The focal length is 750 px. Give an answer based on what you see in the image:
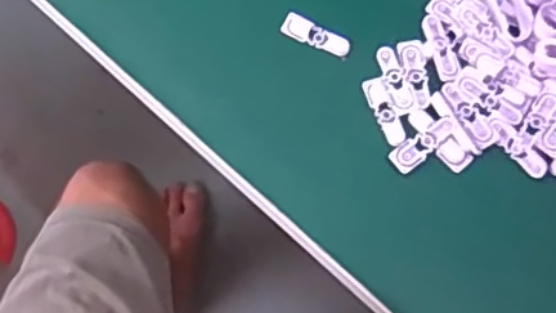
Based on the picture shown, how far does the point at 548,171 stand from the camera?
0.347 metres

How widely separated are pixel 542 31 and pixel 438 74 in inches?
2.00

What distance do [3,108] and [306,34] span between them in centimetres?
81.0

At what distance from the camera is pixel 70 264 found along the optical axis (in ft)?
1.764

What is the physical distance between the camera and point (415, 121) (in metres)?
0.351

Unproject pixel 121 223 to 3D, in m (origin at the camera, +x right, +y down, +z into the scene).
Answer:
(-0.120, 0.051, 0.574)

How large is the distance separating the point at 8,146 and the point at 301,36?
32.29 inches

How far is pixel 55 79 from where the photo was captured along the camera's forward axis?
1.070 m

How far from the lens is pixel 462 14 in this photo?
36.3 cm

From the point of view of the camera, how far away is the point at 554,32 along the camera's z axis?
354mm

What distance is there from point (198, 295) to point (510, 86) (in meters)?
0.735

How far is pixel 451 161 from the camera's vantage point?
34.8 cm

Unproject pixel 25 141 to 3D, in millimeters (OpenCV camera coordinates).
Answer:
(-373, -22, 1085)

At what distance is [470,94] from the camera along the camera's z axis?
13.99 inches

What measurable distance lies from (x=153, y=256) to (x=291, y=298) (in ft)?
1.502

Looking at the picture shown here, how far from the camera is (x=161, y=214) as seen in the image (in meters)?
0.630

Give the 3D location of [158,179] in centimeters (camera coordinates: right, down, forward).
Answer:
(-17.5, 3.4, 109.9)
